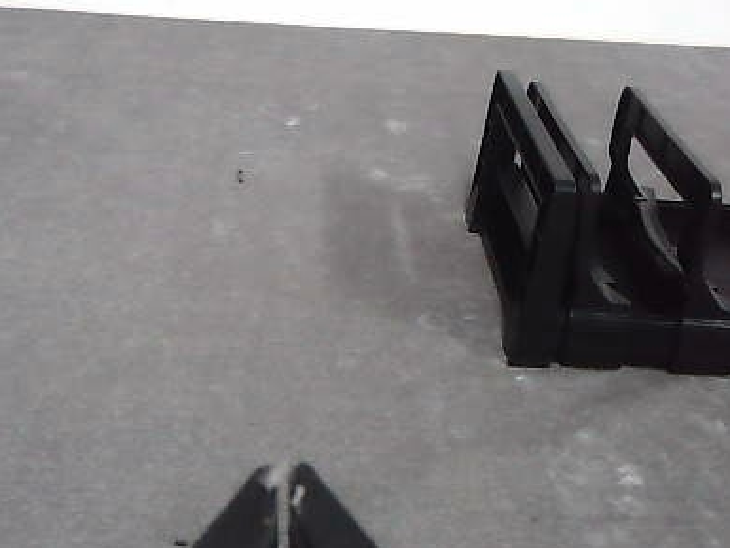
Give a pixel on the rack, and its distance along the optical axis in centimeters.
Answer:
(668, 258), 37.3 centimeters

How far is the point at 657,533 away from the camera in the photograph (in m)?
0.279

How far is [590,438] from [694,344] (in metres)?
0.067

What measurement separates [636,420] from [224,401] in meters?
0.150

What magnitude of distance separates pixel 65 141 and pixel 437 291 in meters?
0.239

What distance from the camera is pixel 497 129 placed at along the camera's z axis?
0.407 m

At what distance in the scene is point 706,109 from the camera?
614 mm

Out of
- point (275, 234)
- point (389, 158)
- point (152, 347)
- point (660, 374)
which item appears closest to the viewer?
point (152, 347)

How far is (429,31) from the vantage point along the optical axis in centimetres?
72.1

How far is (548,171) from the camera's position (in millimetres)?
320

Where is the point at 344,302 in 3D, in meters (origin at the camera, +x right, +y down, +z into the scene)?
(-0.009, 0.012, 0.371)

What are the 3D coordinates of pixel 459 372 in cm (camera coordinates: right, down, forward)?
(3.6, 3.8, 33.7)

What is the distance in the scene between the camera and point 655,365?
1.157 feet

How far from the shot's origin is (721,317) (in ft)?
1.142

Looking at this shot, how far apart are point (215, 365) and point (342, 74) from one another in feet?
1.113

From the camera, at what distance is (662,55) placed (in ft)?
2.324

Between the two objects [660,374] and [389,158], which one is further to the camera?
[389,158]

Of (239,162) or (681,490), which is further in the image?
(239,162)
